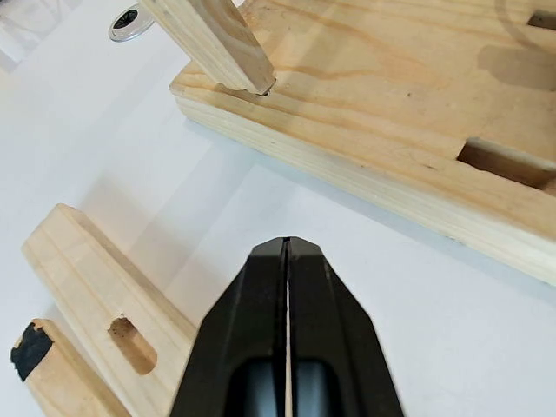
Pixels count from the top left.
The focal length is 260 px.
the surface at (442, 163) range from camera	4.4 inches.
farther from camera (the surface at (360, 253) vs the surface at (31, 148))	The surface at (31, 148).
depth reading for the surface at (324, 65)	5.9 inches.
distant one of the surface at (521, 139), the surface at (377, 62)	The surface at (377, 62).
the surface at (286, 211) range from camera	6.0 inches.
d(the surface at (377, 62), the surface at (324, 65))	1.1 inches.
